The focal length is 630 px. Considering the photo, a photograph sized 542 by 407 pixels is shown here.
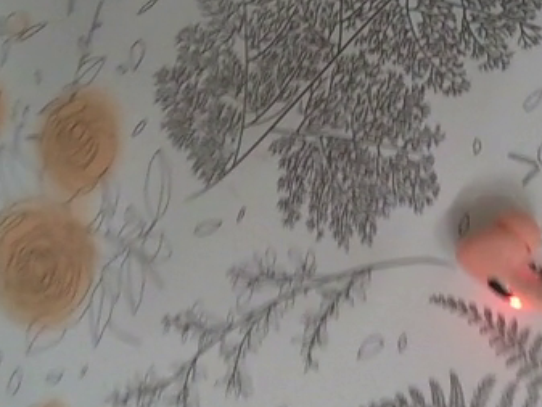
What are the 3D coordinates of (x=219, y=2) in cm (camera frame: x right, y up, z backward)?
(-1.5, 5.9, -18.9)

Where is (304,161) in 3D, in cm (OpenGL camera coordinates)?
(1.0, 1.2, -18.2)

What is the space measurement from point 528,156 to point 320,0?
0.07 meters

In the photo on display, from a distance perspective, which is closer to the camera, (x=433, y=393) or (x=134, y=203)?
(x=433, y=393)

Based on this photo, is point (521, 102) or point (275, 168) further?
point (275, 168)

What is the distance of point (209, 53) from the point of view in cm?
19.0

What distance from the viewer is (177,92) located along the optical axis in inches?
7.62

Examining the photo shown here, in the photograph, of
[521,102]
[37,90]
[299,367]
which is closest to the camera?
[521,102]

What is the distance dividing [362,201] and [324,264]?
0.02 m

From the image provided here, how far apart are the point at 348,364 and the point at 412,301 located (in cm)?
2.6

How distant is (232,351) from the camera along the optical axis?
0.623ft

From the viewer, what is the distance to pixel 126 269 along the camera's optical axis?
7.89 inches

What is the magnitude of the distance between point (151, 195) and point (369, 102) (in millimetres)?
72

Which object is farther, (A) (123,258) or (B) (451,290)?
(A) (123,258)

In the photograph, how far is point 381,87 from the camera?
0.17m

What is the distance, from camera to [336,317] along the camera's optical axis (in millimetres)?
180

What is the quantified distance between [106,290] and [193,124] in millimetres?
59

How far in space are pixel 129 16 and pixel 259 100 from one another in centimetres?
5.0

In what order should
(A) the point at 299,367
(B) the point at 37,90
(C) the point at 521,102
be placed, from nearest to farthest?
(C) the point at 521,102 → (A) the point at 299,367 → (B) the point at 37,90

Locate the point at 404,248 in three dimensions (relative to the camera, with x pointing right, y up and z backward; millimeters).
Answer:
(38, -13, -173)

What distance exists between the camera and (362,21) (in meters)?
0.18

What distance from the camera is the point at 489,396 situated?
0.547 feet

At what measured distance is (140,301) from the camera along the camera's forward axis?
19.9cm
